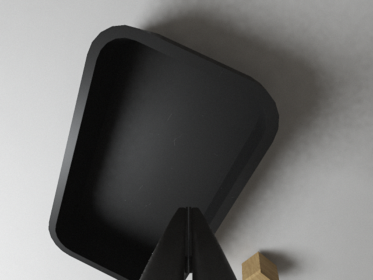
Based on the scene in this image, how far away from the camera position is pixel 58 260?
0.290 metres

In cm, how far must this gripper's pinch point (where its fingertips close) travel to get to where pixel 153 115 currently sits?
9.4

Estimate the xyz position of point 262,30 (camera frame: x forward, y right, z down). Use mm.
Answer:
(164, 54, -77)

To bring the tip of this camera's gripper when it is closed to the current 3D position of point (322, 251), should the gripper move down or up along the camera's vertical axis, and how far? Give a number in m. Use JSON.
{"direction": "down", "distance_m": 0.059}

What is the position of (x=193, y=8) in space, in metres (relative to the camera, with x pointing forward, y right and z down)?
(0.168, 0.005, -0.094)

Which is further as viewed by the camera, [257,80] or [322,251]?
[322,251]

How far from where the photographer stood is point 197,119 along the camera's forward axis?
192 mm

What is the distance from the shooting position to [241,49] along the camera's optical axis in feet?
0.560

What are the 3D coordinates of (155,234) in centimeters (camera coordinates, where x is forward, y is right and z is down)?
(24.2, -3.2, 9.7)

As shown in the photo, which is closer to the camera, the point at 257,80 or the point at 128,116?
the point at 257,80

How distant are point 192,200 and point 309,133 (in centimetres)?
11.5

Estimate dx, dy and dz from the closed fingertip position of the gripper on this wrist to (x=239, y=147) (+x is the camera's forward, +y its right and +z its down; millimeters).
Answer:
(59, 42, -36)

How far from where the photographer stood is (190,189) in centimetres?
21.6

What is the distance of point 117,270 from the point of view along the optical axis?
0.222 metres

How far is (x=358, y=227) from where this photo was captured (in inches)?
7.88

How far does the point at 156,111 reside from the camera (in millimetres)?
196

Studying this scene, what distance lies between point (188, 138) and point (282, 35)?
0.340ft

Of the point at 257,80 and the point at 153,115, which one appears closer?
the point at 257,80

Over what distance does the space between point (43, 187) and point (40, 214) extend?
3.9cm

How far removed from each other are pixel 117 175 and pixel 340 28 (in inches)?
8.33

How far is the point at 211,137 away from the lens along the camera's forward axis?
19.5 centimetres

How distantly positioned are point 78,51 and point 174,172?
0.130 m

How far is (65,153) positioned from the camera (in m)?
0.183

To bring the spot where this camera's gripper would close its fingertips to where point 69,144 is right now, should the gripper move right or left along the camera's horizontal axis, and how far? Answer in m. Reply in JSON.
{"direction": "left", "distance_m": 0.090}

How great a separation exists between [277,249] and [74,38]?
0.260 metres
